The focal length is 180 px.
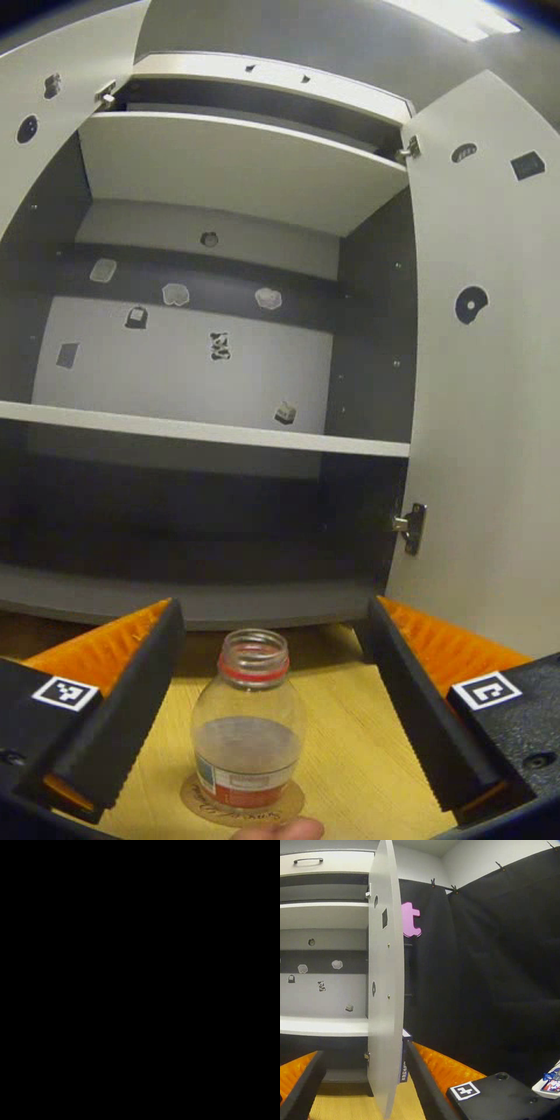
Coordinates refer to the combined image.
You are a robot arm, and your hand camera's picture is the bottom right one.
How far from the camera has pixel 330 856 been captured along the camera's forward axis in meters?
0.439

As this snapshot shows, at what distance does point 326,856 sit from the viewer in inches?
17.01

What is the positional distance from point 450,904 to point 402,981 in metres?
1.235

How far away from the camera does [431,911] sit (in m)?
1.162

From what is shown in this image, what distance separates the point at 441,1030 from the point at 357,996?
65.3cm

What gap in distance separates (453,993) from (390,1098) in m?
0.956

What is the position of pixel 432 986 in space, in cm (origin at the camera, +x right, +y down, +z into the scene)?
(8.0, 4.8, 111.2)

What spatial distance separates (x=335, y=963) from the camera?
2.351 ft

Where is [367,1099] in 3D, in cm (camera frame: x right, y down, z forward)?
(-14.5, 50.8, 48.9)

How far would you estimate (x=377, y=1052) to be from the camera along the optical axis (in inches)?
14.78

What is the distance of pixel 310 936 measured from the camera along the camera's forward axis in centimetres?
66.3

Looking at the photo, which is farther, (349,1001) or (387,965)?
(349,1001)

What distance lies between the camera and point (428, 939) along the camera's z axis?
1121mm

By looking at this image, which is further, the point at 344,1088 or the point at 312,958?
the point at 312,958

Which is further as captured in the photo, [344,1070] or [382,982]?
[344,1070]

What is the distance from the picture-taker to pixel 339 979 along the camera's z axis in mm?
726

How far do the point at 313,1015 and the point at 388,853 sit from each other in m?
0.762

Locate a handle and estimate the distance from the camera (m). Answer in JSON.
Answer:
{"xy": [308, 860], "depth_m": 0.402}
